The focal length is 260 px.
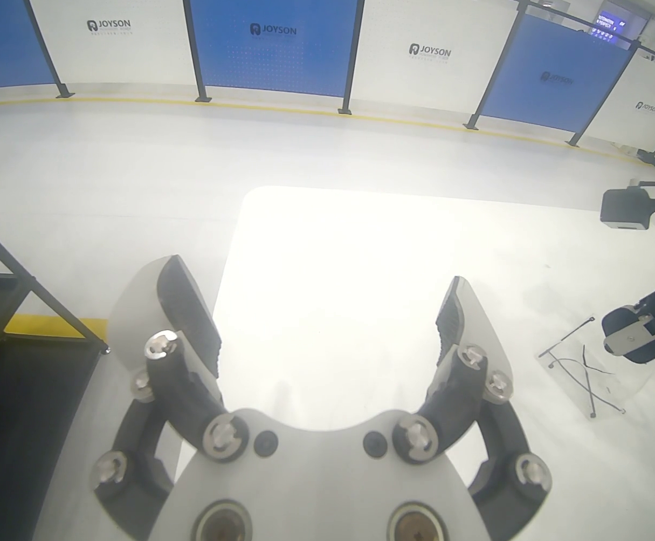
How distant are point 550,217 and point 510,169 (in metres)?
2.270

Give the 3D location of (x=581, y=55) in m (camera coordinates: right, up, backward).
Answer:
(2.563, 2.159, -2.255)

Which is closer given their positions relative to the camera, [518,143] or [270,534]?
[270,534]

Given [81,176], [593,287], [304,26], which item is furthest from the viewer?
[304,26]

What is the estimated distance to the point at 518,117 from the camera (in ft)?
9.150

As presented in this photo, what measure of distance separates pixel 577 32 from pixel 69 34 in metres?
4.754

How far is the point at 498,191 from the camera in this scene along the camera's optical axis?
2009 millimetres

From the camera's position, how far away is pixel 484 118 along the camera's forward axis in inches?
110.43

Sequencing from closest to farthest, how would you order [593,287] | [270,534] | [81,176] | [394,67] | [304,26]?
[270,534], [593,287], [81,176], [304,26], [394,67]

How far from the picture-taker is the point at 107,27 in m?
1.964

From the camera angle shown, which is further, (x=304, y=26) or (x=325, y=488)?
(x=304, y=26)

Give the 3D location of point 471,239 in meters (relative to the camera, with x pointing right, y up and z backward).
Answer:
(0.254, 0.055, -0.452)

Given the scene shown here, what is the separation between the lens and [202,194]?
5.164 feet

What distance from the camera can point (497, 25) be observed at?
2124 millimetres

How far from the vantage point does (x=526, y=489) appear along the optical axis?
0.193ft

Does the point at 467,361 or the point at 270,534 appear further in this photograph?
the point at 467,361

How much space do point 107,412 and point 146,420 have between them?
1.188 m

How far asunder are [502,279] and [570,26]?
353.4 cm

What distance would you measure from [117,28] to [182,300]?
3.386 m

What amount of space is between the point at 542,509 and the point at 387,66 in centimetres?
310.8

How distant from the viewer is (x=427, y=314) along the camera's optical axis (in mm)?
341

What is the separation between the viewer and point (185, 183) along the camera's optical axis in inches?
64.12

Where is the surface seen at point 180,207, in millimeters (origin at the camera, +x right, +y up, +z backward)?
(-865, 371, -1482)
